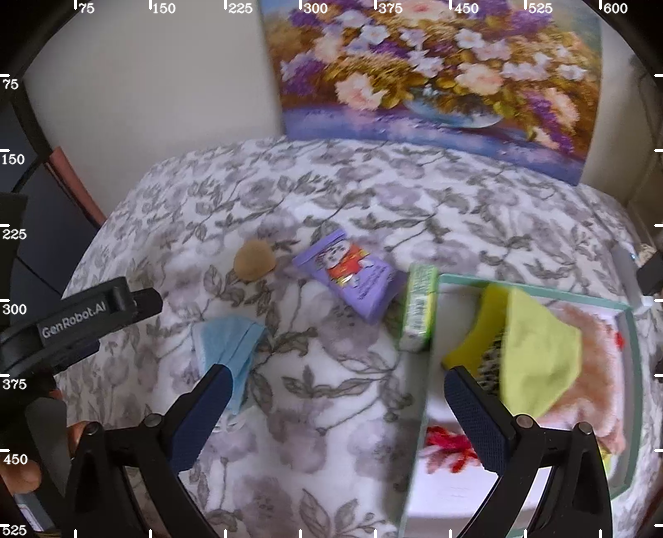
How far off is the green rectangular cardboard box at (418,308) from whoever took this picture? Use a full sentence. The green rectangular cardboard box at (418,308) sits 18.6 centimetres from the camera.
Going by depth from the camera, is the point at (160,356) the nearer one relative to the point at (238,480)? no
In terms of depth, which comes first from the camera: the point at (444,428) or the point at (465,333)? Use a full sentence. Between the point at (444,428) and the point at (465,333), the lens is nearest to the point at (444,428).
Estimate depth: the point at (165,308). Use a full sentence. In this image, the depth of the point at (165,308) is roughly 27.8 centimetres.
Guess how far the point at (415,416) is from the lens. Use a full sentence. Measured from the camera, the point at (415,416) is 18.7 centimetres away.
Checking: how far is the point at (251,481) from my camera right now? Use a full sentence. The point at (251,481) lies at roughly 17.2 centimetres from the camera.
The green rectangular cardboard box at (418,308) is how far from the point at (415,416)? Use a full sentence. From the point at (415,416) to the green rectangular cardboard box at (418,308) it is 9.1 centimetres.
